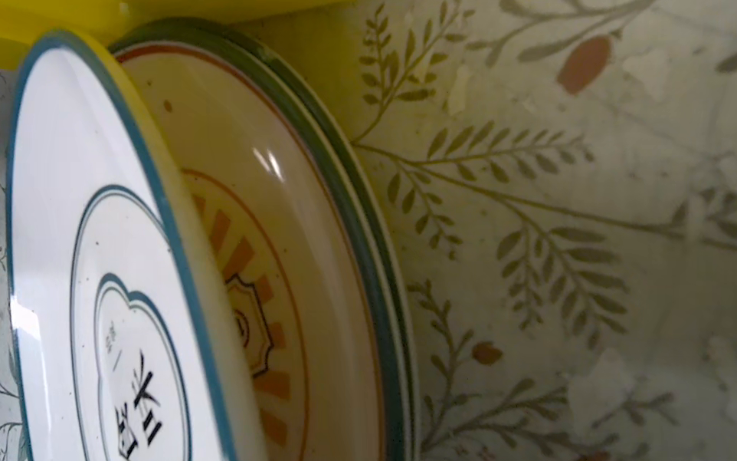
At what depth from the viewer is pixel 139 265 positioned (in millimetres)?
132

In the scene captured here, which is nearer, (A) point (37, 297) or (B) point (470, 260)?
(B) point (470, 260)

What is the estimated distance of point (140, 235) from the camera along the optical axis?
127mm

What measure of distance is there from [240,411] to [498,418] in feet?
0.253

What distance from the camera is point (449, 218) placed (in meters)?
0.129

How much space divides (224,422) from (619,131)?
0.091 metres

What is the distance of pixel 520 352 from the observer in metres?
0.121

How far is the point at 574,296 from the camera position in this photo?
0.115 metres

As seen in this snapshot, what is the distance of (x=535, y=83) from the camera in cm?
11.9

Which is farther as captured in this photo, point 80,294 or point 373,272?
point 80,294

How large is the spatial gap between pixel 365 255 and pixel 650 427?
0.063 metres

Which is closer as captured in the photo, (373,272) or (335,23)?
(373,272)

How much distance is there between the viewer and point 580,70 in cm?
11.4

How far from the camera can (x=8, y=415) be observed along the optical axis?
0.962ft

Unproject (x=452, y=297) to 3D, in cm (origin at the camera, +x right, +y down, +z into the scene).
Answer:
(1.9, 1.6, 12.9)

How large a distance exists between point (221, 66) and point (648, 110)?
9.3cm

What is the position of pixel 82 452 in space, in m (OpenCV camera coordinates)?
(-0.109, 0.079, 0.175)

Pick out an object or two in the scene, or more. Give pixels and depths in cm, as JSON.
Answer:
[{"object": "lettered-rim plate", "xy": [127, 418], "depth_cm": 14.9}, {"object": "top plate", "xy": [79, 297], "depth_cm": 16.6}]
